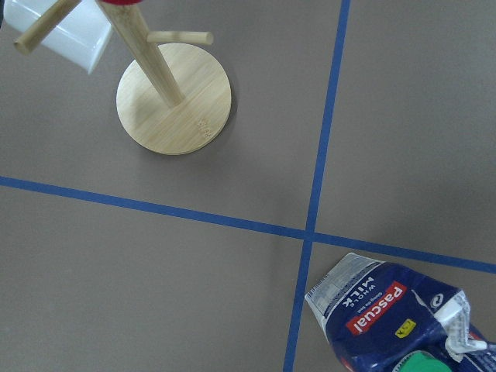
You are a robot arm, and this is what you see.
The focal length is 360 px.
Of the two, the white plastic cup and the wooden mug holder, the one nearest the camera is the white plastic cup.
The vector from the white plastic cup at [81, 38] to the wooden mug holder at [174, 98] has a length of 117 millimeters.
